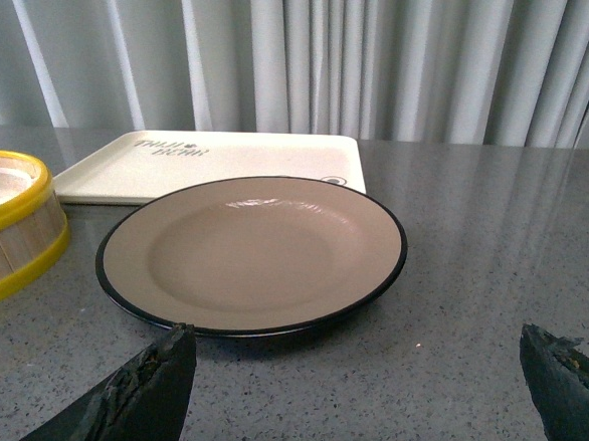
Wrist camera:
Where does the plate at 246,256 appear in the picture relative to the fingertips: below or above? above
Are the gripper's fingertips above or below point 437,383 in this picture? above
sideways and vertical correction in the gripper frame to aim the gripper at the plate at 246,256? 69 mm left; 111 mm down
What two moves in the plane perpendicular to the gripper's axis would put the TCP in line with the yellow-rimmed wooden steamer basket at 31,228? 244 mm left; 82 mm down
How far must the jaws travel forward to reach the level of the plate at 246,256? 218 mm
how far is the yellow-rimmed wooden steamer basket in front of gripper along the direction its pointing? 214 mm
